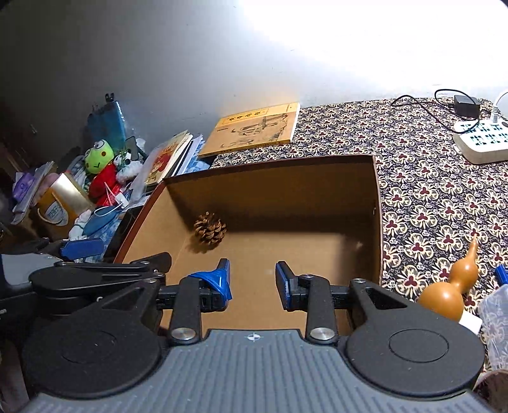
**To get the brown pine cone sliding toward the tan gourd, which side of it do I hit, left or right, camera view?**
left

**Sorting items by how far they are from the camera, closest first, does the brown pine cone come after the tan gourd?**
yes

**Suppose one were moved onto the camera's line of sight to the other, both keeping their distances. Which of the brown pine cone or the tan gourd would be blocked?**
the brown pine cone

**If this image were displayed mirrored, would the tan gourd show up on the right or left half?**
left

